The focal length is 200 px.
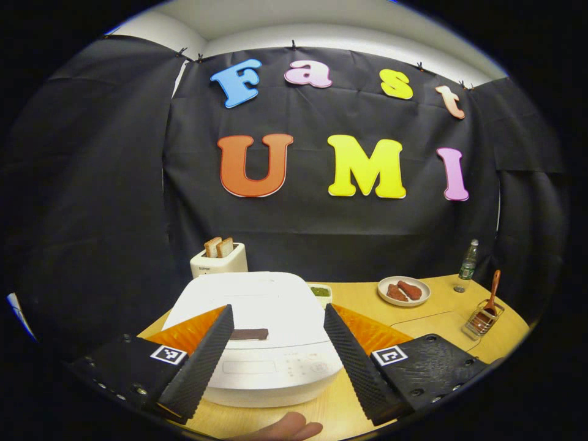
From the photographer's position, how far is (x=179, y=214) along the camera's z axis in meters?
0.74

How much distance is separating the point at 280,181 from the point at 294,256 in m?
0.35

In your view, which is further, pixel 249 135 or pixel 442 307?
pixel 249 135

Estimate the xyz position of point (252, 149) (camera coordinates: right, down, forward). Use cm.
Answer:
(-16.7, -33.0, 73.8)

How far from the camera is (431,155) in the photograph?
0.70 m

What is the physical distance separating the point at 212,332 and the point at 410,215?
0.86m

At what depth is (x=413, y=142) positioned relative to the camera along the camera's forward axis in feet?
2.31

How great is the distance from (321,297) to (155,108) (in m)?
1.08

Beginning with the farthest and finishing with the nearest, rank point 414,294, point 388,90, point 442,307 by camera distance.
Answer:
point 388,90, point 414,294, point 442,307

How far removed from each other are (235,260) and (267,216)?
283 millimetres

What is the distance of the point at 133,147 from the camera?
1.693ft

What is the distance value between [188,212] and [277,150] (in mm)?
475

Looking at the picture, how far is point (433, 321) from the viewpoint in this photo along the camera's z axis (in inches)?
14.71

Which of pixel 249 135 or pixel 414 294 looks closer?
pixel 414 294

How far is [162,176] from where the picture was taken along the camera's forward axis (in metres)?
0.68

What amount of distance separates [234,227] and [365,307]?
58.9 cm

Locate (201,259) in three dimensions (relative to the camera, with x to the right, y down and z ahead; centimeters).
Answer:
(-25.5, 12.2, 48.8)

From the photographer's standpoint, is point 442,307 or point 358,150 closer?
point 442,307

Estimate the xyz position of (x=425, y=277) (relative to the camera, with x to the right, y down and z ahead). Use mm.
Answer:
(661, 320, 777)

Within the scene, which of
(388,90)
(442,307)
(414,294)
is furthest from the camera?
(388,90)

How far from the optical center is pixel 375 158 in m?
0.73

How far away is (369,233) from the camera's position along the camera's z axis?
0.76 meters

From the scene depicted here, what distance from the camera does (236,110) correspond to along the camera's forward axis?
71.4 cm
